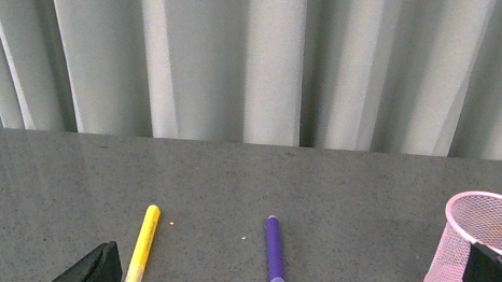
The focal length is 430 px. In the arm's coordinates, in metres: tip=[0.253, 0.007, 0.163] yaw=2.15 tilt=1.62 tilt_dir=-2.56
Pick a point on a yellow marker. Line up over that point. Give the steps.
Yellow marker: at (142, 249)
Spot straight below the gripper: below the image
Error right in the image: about -0.111 m
Error up in the image: about 0.272 m
Image right, in the arm's axes = (cos(yaw), sin(yaw)) = (cos(2.15), sin(2.15)) = (-0.547, 0.837)
Image up, in the arm's axes = (-sin(yaw), cos(yaw)) = (-0.837, -0.547)
Move = error right * image right + error up * image up = -0.111 * (-0.547, 0.837) + 0.272 * (-0.837, -0.547) = (-0.167, -0.242) m
Goal = tip + move = (0.253, 0.007) + (-0.167, -0.242) = (0.086, -0.235) m
Length of the move = sqrt((-0.167)^2 + (-0.242)^2) = 0.294 m
Lined up before the move (within 0.02 m)? 0.294 >= 0.02, so no
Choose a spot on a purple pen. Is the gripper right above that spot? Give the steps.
Purple pen: at (276, 265)
Spot straight below the gripper: below the image
Error right in the image: about 0.025 m
Error up in the image: about 0.259 m
Image right, in the arm's axes = (cos(yaw), sin(yaw)) = (cos(2.15), sin(2.15)) = (-0.547, 0.837)
Image up, in the arm's axes = (-sin(yaw), cos(yaw)) = (-0.837, -0.547)
Move = error right * image right + error up * image up = 0.025 * (-0.547, 0.837) + 0.259 * (-0.837, -0.547) = (-0.230, -0.121) m
Goal = tip + move = (0.253, 0.007) + (-0.230, -0.121) = (0.023, -0.114) m
Length of the move = sqrt((-0.230)^2 + (-0.121)^2) = 0.260 m
Lined up (within 0.02 m)? 0.260 >= 0.02, so no
